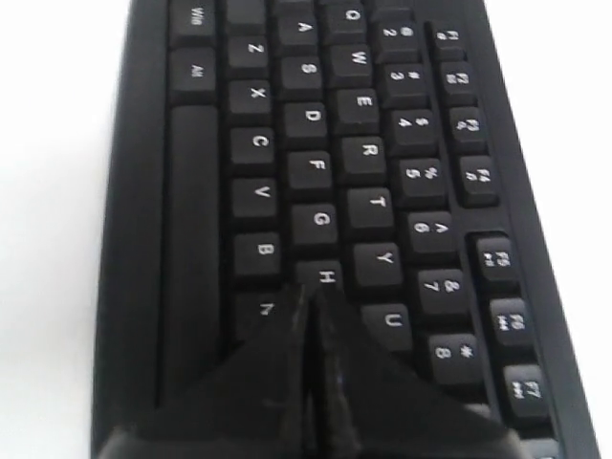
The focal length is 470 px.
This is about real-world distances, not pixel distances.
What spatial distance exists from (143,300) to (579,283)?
14.8 centimetres

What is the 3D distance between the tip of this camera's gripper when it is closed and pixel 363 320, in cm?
2.6

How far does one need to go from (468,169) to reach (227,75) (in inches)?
3.57

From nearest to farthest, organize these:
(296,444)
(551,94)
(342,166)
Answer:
(296,444), (342,166), (551,94)

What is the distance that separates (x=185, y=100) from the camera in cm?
16.6

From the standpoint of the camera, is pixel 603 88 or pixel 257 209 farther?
pixel 603 88

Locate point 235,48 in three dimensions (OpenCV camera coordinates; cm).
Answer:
(-2.5, -5.9, 17.2)

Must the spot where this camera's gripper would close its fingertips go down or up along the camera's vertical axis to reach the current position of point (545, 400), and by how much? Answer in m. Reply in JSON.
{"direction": "down", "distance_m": 0.020}

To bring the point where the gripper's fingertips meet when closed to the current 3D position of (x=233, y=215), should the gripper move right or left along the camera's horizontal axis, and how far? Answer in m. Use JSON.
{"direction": "left", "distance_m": 0.024}

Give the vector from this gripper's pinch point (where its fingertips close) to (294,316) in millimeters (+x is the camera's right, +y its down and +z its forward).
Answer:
(-4, -12, -24)

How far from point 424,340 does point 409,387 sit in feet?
0.242

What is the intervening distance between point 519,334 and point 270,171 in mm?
92

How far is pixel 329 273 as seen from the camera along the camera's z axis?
14.5 cm

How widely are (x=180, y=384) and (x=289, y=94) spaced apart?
0.331 ft

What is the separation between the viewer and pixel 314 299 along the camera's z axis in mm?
106

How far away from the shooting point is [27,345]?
15.1 centimetres

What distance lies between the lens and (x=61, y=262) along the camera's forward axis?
0.526ft

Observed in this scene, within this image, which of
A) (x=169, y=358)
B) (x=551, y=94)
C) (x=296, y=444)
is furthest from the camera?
(x=551, y=94)

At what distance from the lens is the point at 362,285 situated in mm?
144

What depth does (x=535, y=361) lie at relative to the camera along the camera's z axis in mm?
139

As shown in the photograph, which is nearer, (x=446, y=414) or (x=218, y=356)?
(x=446, y=414)

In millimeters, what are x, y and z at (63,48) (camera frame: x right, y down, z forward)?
(-96, -64, 189)

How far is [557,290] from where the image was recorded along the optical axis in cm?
14.8

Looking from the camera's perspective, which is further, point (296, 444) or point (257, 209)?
point (257, 209)

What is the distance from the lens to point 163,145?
162 mm

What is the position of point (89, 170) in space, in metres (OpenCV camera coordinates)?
(-0.078, -0.014, 0.172)
